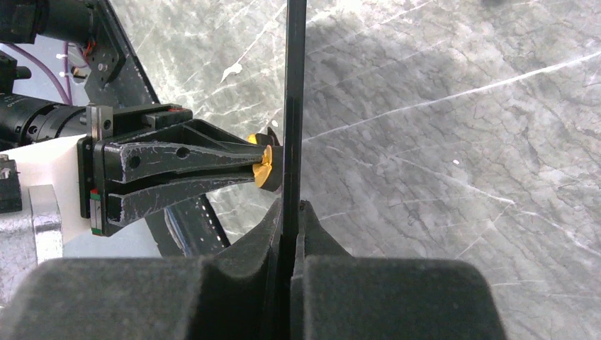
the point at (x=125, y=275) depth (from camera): 3.2 cm
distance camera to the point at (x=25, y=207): 12.9 cm
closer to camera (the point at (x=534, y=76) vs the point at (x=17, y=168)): The point at (x=17, y=168)
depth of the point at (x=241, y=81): 33.2 cm
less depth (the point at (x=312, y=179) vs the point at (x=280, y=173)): The point at (x=280, y=173)
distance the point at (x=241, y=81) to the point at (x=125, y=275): 32.1 cm
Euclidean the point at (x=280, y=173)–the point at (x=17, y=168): 14.2 cm
